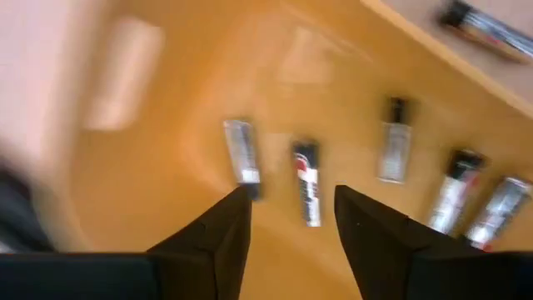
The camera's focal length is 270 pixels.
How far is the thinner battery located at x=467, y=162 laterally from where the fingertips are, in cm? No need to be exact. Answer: 9 to the right
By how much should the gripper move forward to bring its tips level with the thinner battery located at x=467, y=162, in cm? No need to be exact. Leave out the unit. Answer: 3
